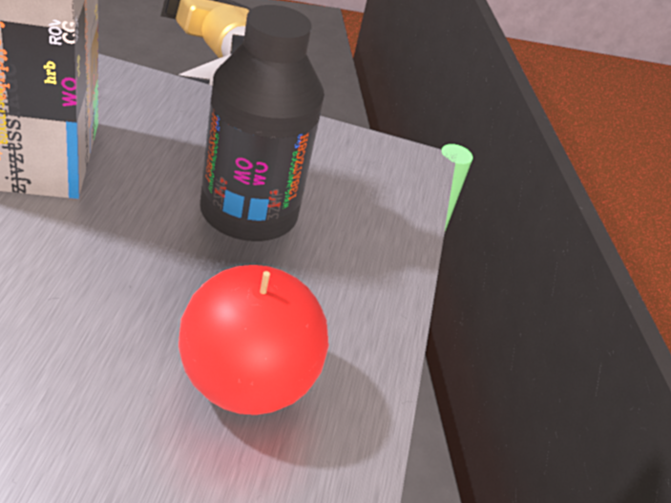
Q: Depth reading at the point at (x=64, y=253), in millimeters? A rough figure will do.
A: Around 395 millimeters.
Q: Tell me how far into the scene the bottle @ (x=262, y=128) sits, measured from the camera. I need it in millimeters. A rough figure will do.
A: 377 millimeters.
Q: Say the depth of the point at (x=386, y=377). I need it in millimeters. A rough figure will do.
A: The camera is 378 millimeters from the point at (x=386, y=377).
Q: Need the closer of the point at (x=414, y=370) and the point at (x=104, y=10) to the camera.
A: Going with the point at (x=414, y=370).
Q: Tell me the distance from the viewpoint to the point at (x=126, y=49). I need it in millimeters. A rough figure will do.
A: Maybe 1664 millimeters.
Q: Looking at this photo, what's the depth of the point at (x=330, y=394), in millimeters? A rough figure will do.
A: 364 millimeters from the camera.
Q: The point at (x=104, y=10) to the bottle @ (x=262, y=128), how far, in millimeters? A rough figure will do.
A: I get 1534 millimeters.
